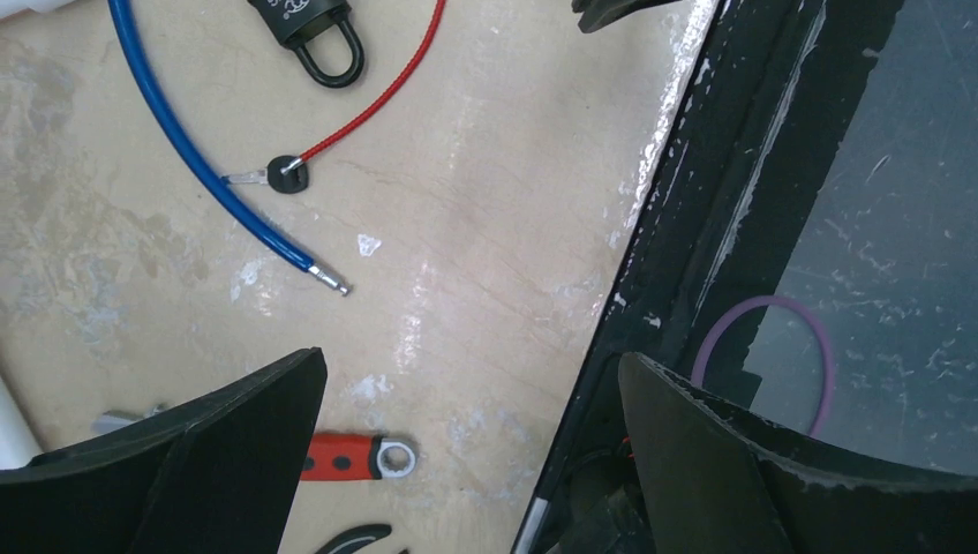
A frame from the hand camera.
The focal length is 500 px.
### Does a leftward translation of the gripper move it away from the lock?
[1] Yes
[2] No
[2]

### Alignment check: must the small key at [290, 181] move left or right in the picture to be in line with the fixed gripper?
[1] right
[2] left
[1]

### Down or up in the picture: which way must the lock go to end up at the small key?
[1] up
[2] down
[2]

